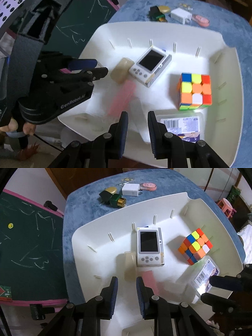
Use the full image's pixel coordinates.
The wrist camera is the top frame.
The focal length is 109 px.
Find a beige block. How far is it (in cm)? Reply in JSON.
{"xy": [121, 69], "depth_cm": 22.5}
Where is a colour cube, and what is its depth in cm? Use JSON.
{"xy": [195, 91], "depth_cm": 15.5}
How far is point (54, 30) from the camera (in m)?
0.314
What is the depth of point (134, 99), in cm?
22.5
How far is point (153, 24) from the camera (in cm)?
19.5
